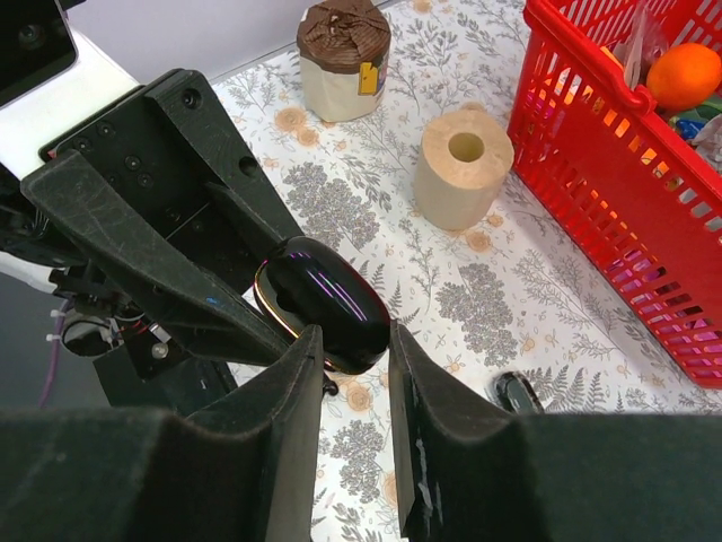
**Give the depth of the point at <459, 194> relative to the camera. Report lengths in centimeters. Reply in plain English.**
Measured from the camera, the point at <459, 194> is 49.3 cm away.

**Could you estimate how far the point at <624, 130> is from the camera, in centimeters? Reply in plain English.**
Looking through the camera, the point at <624, 130> is about 40.0 cm away.

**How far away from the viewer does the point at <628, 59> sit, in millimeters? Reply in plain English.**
From where the picture was taken, the point at <628, 59> is about 520 mm away.

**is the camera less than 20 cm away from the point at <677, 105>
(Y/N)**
N.

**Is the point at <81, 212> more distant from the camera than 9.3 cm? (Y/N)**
Y.

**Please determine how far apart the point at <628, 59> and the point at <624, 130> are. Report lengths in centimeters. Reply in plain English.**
The vector from the point at <628, 59> to the point at <624, 130> has a length of 18.9 cm.

